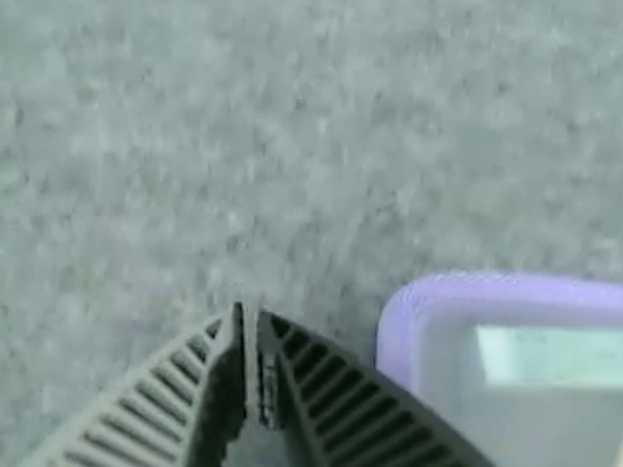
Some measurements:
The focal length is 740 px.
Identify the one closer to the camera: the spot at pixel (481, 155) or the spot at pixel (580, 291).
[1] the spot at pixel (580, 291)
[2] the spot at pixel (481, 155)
1
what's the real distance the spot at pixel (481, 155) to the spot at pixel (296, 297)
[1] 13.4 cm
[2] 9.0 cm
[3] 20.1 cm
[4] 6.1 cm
2
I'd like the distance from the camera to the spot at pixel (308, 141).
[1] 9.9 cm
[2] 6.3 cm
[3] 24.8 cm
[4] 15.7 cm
3
